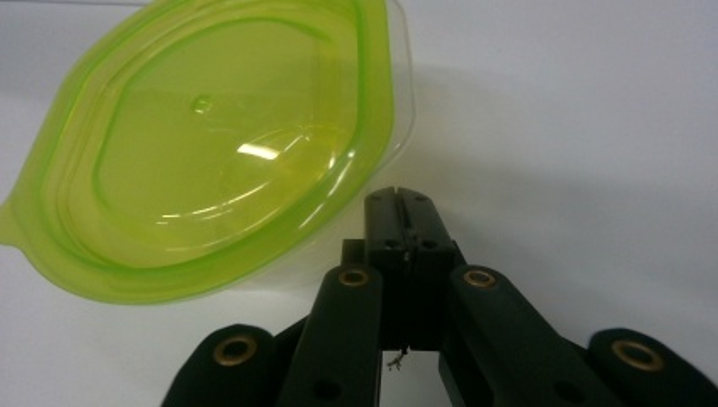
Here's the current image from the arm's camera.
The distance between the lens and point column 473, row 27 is 0.164m.
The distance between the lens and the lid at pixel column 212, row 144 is 0.170m.
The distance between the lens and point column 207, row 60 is 0.189m.
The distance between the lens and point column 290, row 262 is 0.127m.
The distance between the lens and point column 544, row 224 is 0.121m.
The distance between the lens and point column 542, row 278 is 0.114m.
